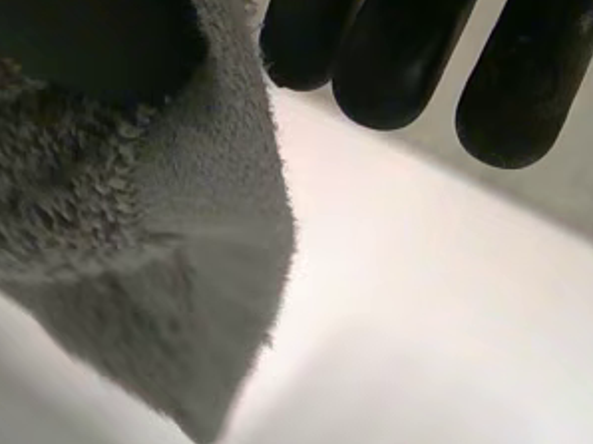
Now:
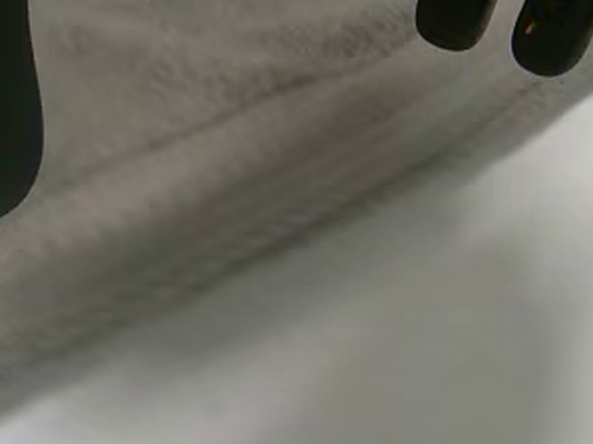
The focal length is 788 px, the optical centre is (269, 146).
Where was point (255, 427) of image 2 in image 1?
out of view
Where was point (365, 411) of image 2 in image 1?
out of view
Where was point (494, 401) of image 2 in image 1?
out of view
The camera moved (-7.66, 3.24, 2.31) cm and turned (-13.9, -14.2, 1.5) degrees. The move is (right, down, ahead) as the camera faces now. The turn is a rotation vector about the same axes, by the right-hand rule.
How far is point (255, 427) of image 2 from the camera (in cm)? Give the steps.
Match in image 1: out of view, so can't triangulate
Depth by eye ≈ 26.5 cm
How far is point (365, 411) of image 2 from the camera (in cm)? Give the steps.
Match in image 1: out of view, so can't triangulate
Depth by eye ≈ 27.2 cm
